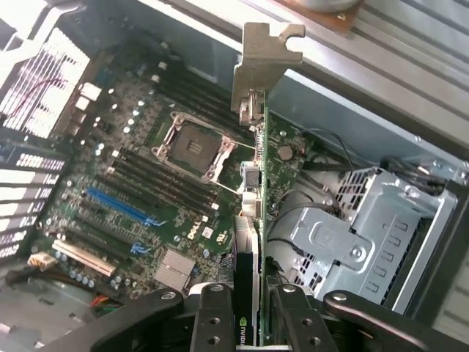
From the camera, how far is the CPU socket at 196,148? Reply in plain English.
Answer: The depth is 39.6 centimetres.
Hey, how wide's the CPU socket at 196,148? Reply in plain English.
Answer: 8.7 centimetres wide.
